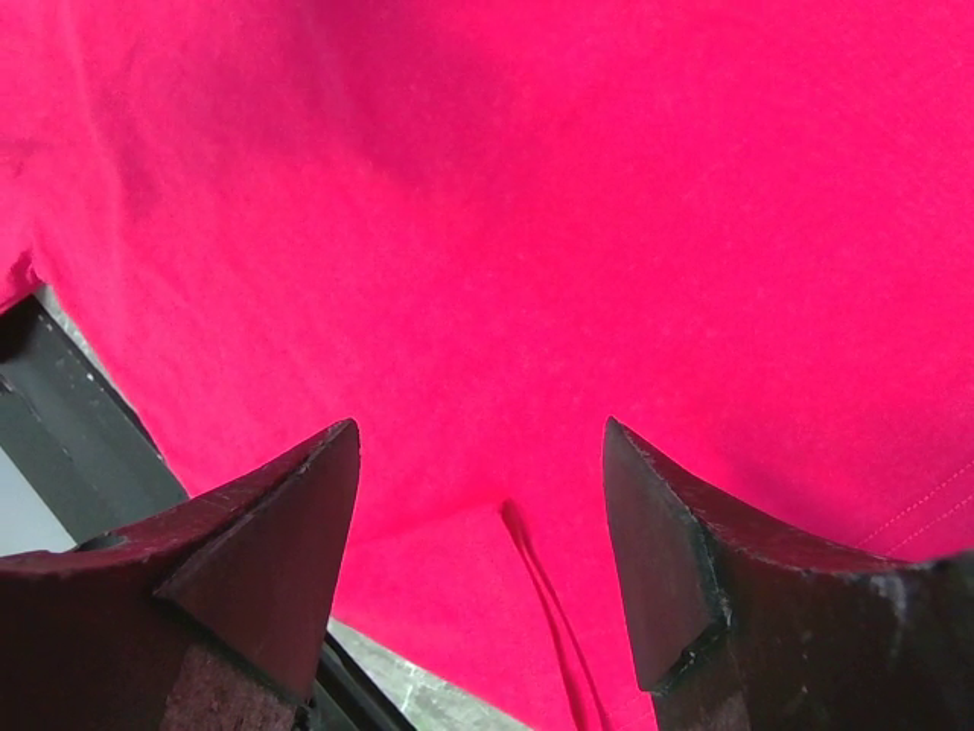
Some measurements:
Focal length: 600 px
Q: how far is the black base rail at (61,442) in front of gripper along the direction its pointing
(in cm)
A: roughly 13.3 centimetres
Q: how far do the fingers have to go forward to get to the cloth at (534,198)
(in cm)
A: roughly 11.7 centimetres
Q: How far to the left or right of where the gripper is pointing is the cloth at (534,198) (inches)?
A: right 0.7 inches
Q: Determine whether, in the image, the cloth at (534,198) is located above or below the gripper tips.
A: above
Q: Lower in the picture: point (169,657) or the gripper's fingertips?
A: point (169,657)
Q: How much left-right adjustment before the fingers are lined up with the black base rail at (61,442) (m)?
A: left 0.295 metres
